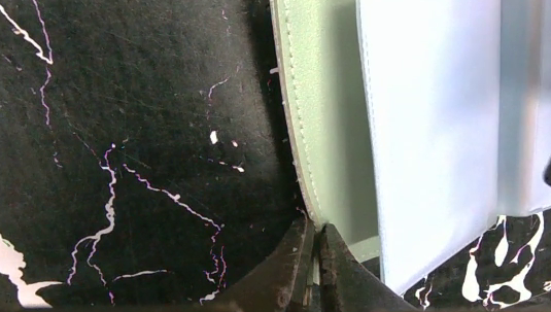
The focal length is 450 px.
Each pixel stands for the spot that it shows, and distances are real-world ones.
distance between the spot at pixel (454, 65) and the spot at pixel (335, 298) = 0.084 metres
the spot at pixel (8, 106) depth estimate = 0.123 metres
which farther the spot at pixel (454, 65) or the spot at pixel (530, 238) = The spot at pixel (530, 238)
